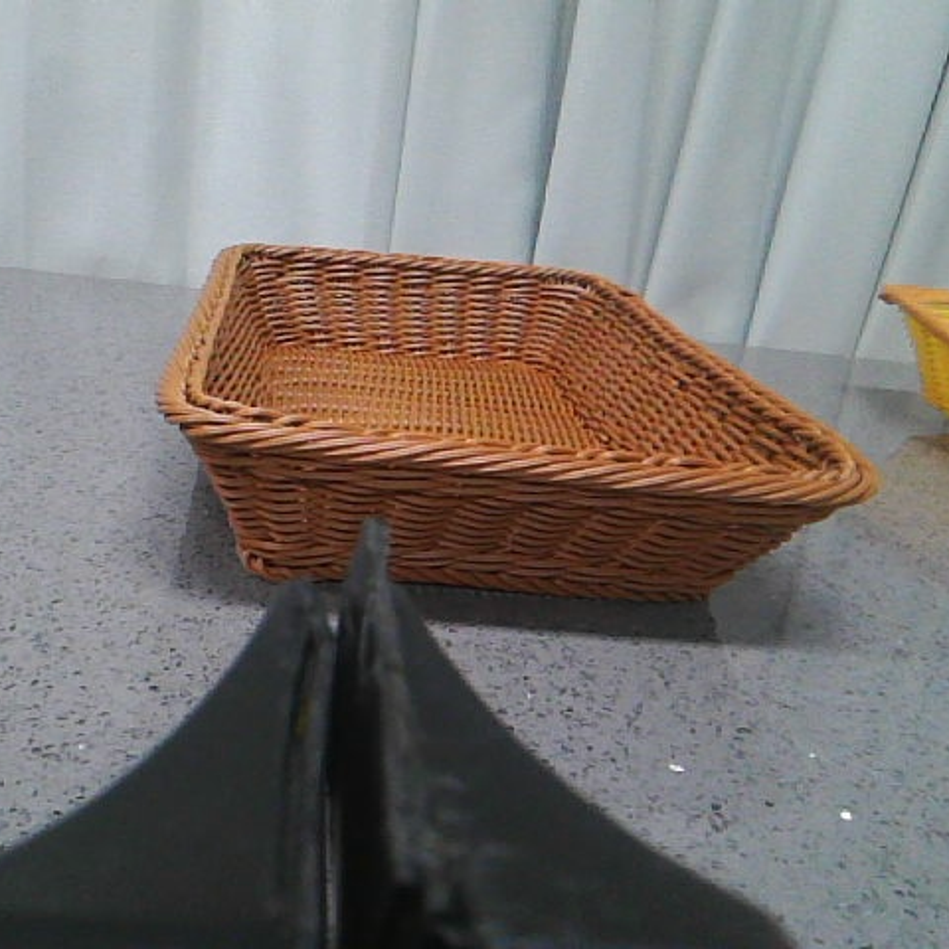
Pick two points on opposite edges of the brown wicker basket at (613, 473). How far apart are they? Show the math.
Actual span ≈ 23.4 cm
Edge pixels: (160, 405), (845, 444)
Span in pixels = √((845 − 160)² + (444 − 405)²) = 686 px
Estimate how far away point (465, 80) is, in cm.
72.7
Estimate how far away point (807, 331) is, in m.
0.81
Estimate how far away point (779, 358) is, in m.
0.77
